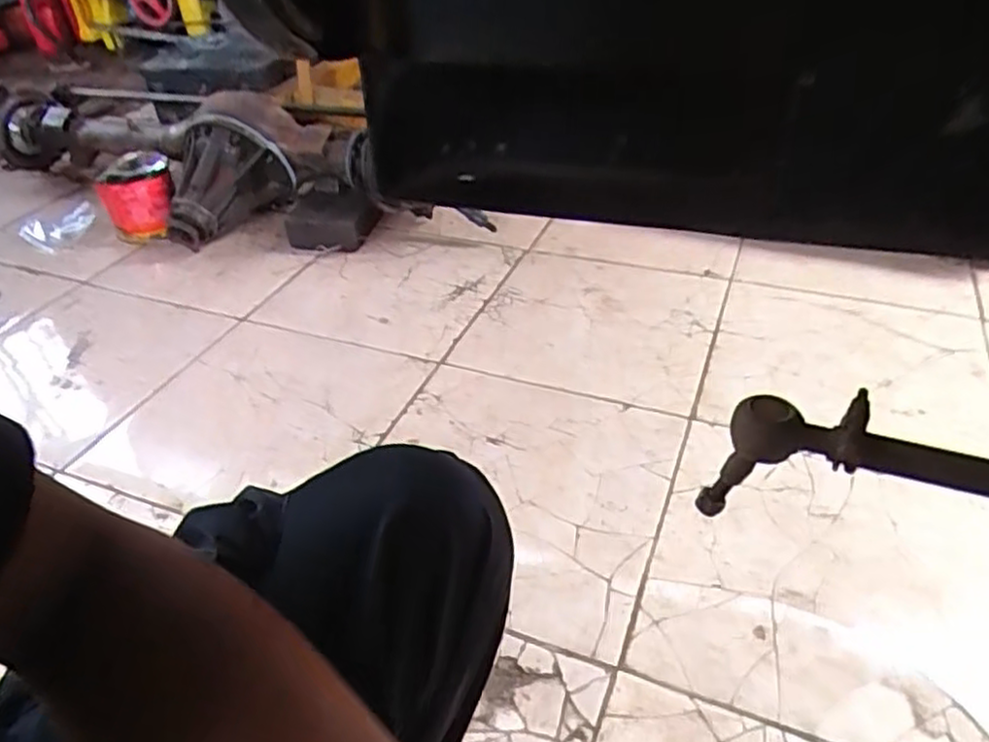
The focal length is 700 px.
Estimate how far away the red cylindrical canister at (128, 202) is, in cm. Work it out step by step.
Edge pixels: (134, 151), (135, 242)
Real size ~ 19.0 cm
Size in pixels = sqrt((135 - 134)**2 + (242 - 151)**2) = 91 px
Depth = focal length * real size / size in pixels = 700 * 19.0 / 91 = 146.2 cm
